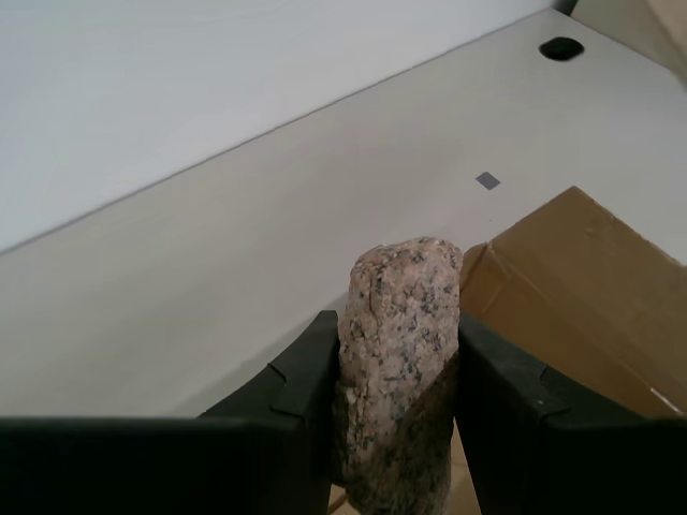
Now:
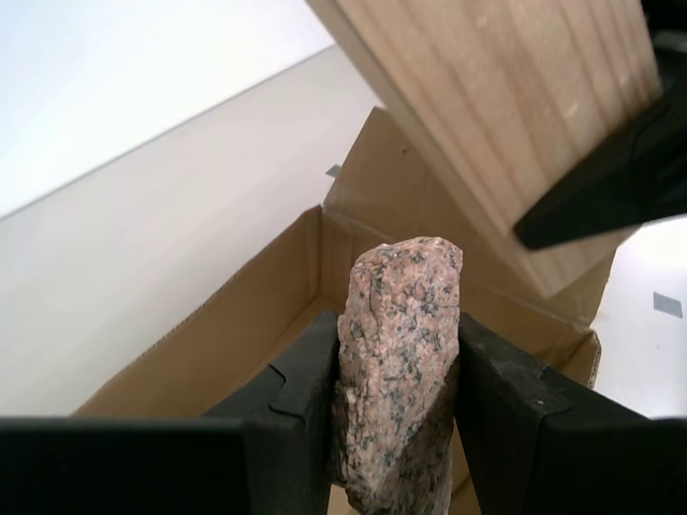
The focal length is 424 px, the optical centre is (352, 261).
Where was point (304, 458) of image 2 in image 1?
on the gripper
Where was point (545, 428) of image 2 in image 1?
on the gripper
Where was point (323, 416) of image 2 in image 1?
on the gripper
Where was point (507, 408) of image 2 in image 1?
on the gripper
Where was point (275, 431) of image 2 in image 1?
on the gripper
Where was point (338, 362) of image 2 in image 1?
on the gripper
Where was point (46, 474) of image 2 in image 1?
on the gripper
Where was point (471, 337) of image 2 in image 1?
on the gripper
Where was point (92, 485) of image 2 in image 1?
on the gripper
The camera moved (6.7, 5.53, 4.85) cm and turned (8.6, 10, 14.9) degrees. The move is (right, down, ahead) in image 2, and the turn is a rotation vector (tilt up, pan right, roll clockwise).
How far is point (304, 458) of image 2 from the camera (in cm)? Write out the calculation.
Same point in image 1: it moves with the camera, so can't triangulate
Depth: about 5.9 cm
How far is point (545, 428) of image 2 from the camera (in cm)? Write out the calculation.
Same point in image 1: it moves with the camera, so can't triangulate
Depth: about 5.7 cm
